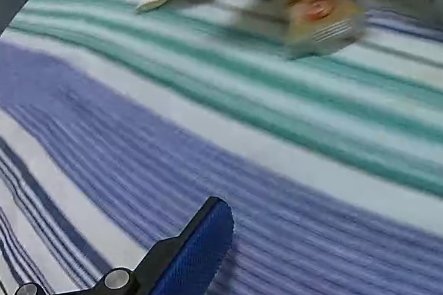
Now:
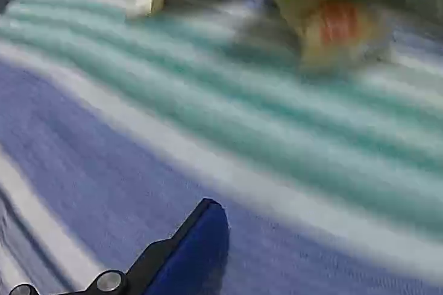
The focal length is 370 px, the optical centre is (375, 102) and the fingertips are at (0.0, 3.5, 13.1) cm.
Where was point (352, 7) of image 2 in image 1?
out of view
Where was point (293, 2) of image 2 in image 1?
out of view
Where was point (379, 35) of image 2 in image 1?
[359, 17]
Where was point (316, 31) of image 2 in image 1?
[303, 14]
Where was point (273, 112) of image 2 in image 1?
[264, 83]
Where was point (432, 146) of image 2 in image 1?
[404, 111]
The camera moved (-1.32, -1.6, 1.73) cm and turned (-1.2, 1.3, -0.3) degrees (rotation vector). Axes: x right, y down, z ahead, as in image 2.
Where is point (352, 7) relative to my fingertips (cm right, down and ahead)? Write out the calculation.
Same point in image 1: out of view, so can't triangulate
Depth ≈ 15.3 cm
Right of the camera = (x − centre x) × depth / focal length = (352 − 375) × 15.3 / 370 = -1.0 cm
Down from the camera = (y − centre y) × depth / focal length = (7 − 102) × 15.3 / 370 = -3.9 cm
Offset = (right, down, depth) − fingertips = (-1.0, -3.9, 15.3) − (0.0, 3.5, 13.1) = (-1.0, -7.4, 2.2) cm
Between the fingers? no
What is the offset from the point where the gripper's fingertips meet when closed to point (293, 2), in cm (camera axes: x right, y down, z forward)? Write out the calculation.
Same point in image 1: out of view, so can't triangulate
Depth ≈ 15.9 cm
Right of the camera ≈ -3.7 cm
Down from the camera ≈ -4.5 cm
Offset = (right, down, depth) − fingertips = (-3.7, -4.5, 15.9) − (0.0, 3.5, 13.1) = (-3.7, -8.0, 2.8) cm
Between the fingers? no
